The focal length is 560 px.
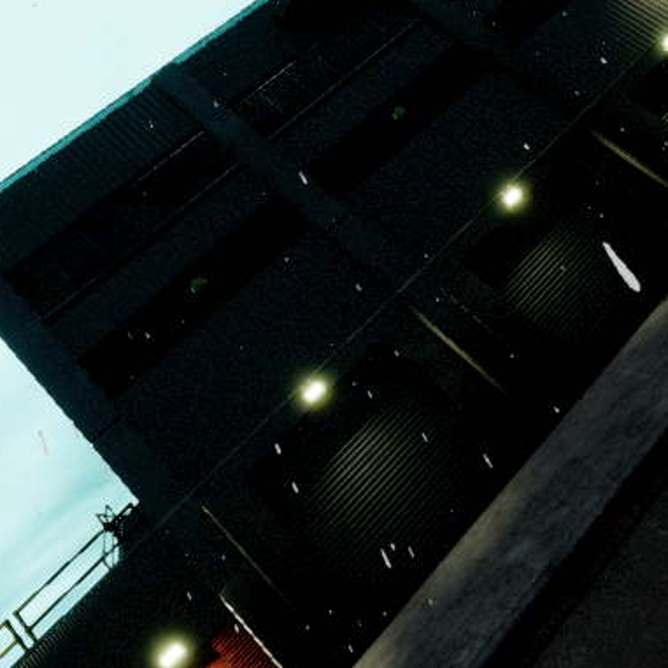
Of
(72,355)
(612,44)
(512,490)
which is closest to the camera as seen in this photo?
(512,490)

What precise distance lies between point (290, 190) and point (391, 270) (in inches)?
144

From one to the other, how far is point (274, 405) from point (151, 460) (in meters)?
3.15

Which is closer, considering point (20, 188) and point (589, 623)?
point (589, 623)

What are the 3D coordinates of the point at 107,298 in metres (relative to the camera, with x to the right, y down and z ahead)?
(-6.00, -0.94, 14.22)

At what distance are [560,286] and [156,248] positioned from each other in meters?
11.0

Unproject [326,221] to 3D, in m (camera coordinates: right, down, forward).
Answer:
(-0.27, -3.09, 15.27)

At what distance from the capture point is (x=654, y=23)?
18.9 m

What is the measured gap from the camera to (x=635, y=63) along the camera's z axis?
709 inches

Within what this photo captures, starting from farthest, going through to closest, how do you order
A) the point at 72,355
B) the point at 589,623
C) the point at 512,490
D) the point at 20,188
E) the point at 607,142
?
the point at 607,142 > the point at 20,188 > the point at 72,355 > the point at 512,490 > the point at 589,623

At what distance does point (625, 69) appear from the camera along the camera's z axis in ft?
59.5

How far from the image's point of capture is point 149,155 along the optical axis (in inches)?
619

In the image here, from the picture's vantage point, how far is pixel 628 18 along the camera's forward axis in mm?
18866

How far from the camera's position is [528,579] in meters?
8.33

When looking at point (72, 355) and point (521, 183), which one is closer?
point (72, 355)

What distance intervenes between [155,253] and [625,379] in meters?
11.6

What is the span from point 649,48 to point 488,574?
1695 centimetres

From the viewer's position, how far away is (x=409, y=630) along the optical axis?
10.8 metres

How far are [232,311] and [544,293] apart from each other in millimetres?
8405

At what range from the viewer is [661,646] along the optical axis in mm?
5577

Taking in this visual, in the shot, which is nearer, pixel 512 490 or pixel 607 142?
pixel 512 490

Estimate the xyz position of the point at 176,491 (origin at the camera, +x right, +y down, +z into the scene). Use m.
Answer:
(-3.67, 3.59, 12.66)

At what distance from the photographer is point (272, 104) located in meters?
16.8
